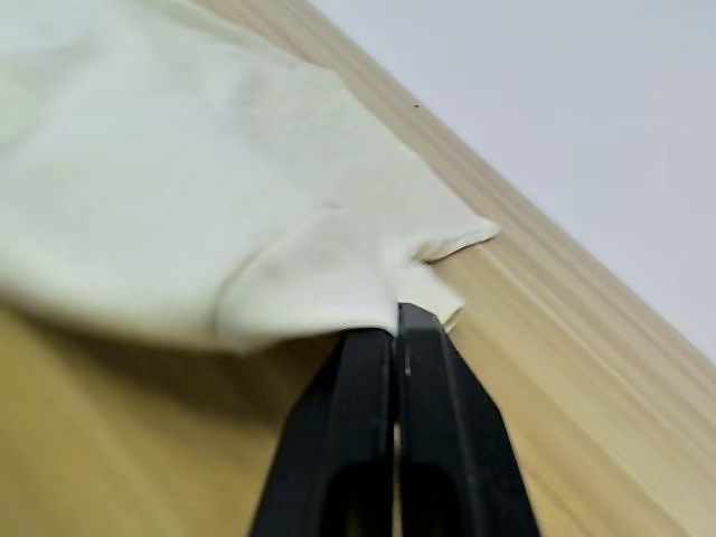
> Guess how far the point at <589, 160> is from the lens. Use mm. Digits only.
439
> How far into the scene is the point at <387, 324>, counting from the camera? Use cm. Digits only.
7.4
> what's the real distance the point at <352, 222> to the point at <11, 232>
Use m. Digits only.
0.133
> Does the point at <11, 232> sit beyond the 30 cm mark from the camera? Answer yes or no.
no
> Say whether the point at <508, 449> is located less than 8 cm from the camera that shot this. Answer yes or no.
yes
